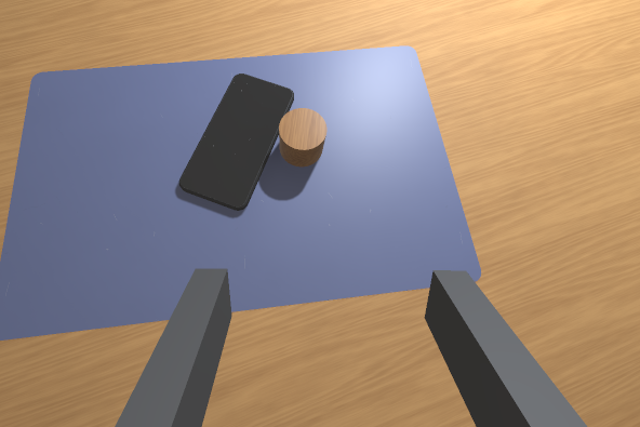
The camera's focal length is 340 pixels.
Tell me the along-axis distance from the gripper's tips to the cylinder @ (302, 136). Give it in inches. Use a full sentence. Looking down the gripper's axis, the fingertips are behind the cylinder @ (302, 136) by 7.8 inches.
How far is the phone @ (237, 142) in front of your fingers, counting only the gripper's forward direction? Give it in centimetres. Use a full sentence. Counting only the direction the gripper points, the phone @ (237, 142) is ahead of the jaw tips by 22.1 centimetres.
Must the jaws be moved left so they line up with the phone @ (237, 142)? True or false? True
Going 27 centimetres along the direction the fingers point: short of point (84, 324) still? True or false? False
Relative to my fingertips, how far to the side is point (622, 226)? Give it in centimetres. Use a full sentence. The sideways correction needed to align the end effector with point (622, 226) is 29.5 centimetres to the right.
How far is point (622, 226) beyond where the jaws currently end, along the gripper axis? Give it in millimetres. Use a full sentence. In the pointing direction, the distance still to close between the jaws and point (622, 226) is 189 millimetres.
